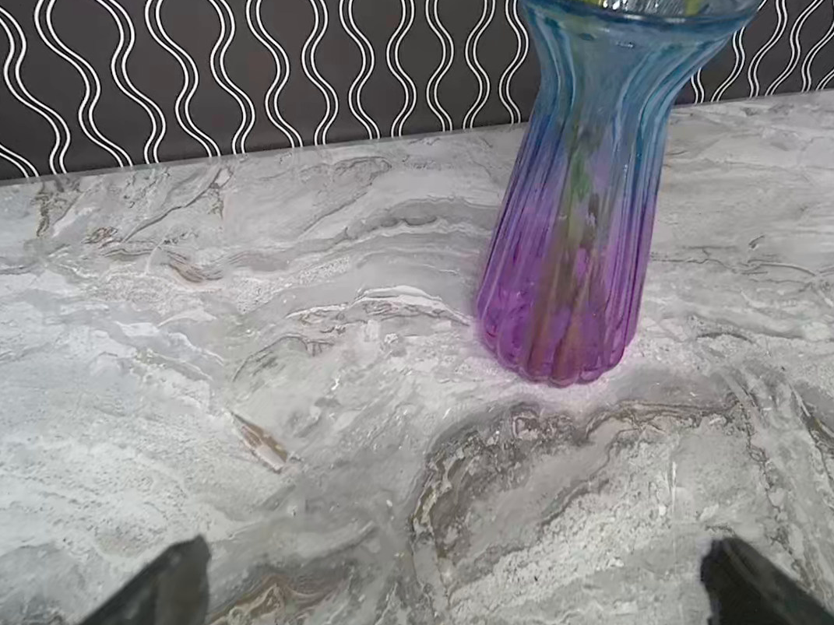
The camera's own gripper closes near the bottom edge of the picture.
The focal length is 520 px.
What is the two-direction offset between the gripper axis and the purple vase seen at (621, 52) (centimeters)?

right by 6.4 cm, then up by 7.1 cm

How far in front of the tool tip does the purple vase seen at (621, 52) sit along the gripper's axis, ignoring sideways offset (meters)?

about 0.151 m

